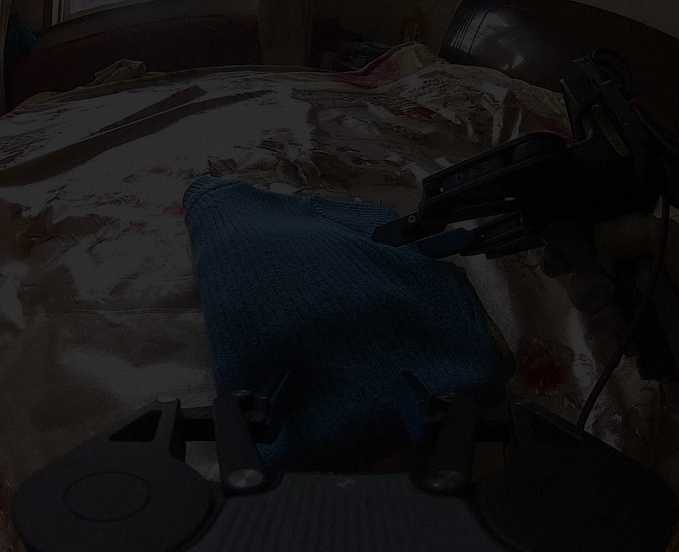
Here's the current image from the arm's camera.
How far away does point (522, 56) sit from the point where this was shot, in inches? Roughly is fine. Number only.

38

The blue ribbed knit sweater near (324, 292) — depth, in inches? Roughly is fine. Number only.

8

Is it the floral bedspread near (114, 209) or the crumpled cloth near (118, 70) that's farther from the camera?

crumpled cloth

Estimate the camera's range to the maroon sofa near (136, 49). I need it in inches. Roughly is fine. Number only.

53

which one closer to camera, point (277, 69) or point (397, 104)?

point (397, 104)

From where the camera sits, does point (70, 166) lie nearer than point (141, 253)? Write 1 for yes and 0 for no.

0

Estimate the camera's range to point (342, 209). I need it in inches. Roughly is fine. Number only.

12

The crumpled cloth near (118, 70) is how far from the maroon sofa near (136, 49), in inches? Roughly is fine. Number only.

13

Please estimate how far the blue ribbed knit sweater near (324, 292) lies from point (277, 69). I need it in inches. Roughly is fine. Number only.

43

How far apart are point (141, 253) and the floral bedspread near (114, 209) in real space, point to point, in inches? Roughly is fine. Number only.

4

